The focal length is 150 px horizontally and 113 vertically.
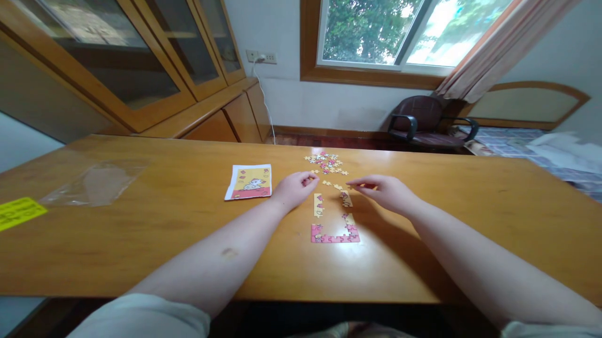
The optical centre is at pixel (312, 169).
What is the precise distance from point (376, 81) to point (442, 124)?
0.93m

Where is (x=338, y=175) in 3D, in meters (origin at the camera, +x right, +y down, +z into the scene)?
(0.078, 0.026, 0.448)

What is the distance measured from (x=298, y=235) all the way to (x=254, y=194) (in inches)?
6.47

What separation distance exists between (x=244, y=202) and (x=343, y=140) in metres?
1.76

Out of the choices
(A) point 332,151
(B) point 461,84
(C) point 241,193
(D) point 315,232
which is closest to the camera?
(D) point 315,232

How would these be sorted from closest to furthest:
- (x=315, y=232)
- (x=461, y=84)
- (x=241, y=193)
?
(x=315, y=232)
(x=241, y=193)
(x=461, y=84)

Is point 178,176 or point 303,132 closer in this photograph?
point 178,176

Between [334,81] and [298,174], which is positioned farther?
[334,81]

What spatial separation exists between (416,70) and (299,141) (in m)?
1.41

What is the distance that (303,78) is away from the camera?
1.40 metres

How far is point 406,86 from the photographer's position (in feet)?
4.81

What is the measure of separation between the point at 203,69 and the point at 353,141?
177.8 cm

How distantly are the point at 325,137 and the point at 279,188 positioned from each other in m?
1.66

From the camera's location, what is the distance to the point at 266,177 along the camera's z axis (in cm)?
42.1

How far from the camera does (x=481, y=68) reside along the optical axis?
1.15 m

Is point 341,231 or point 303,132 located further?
point 303,132

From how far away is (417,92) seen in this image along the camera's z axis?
153.5 centimetres

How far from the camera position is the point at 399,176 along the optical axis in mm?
452

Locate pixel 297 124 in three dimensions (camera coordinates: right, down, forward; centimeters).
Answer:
(-18.6, -71.7, 177.2)

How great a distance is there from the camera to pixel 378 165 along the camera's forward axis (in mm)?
495

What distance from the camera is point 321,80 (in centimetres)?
140.5

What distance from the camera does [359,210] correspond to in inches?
14.33

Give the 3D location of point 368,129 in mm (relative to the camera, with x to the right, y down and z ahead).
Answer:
(704, -667, 1853)
